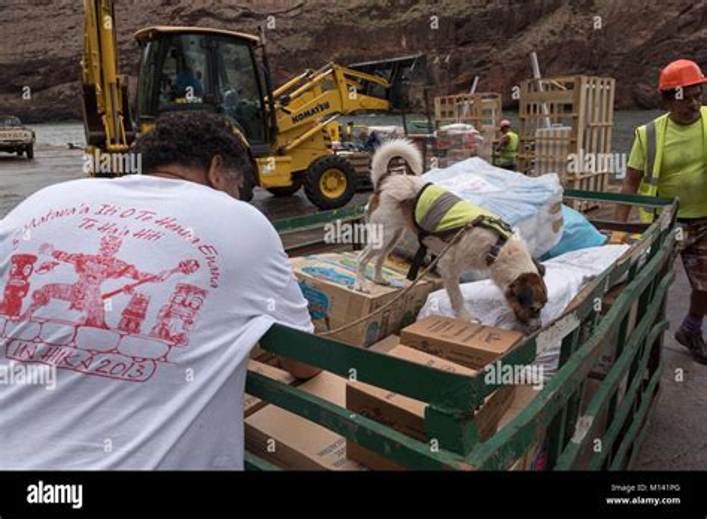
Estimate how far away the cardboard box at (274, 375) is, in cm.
188.4
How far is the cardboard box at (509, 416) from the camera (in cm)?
192.2
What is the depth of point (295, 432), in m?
1.662
